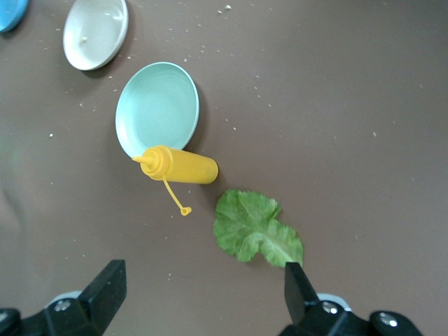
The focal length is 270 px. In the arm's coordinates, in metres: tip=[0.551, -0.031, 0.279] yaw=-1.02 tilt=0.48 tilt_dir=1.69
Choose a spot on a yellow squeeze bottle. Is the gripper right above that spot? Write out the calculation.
Yellow squeeze bottle: pixel (164, 164)
Spot straight below the gripper: (294, 220)
Gap right in the picture ≈ -0.136 m
Gap up in the picture ≈ 0.082 m
Picture right, in the arm's axes = (cos(yaw), sin(yaw)) = (cos(-1.02), sin(-1.02)) = (0.523, -0.852)
Picture up, in the arm's axes = (-sin(yaw), cos(yaw)) = (0.852, 0.523)
Move = gap right · picture right + gap up · picture up = -0.136 · (0.523, -0.852) + 0.082 · (0.852, 0.523) = (-0.001, 0.159) m
New position = tip + move = (0.551, -0.031) + (-0.001, 0.159) = (0.550, 0.128) m
Length of the move = √((-0.001)² + 0.159²) = 0.159 m
Lined up (within 0.02 m)? 0.159 ≥ 0.02, so no
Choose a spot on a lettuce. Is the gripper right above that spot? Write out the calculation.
Lettuce: pixel (248, 230)
Spot straight below the gripper: (294, 220)
Gap right in the picture ≈ -0.071 m
Gap up in the picture ≈ -0.016 m
Picture right, in the arm's axes = (cos(yaw), sin(yaw)) = (cos(-1.02), sin(-1.02)) = (0.523, -0.852)
Picture up, in the arm's axes = (-sin(yaw), cos(yaw)) = (0.852, 0.523)
Move = gap right · picture right + gap up · picture up = -0.071 · (0.523, -0.852) + (-0.016) · (0.852, 0.523) = (-0.051, 0.052) m
New position = tip + move = (0.551, -0.031) + (-0.051, 0.052) = (0.500, 0.021) m
Length of the move = √((-0.051)² + 0.052²) = 0.073 m
Lined up (within 0.02 m)? 0.073 ≥ 0.02, so no
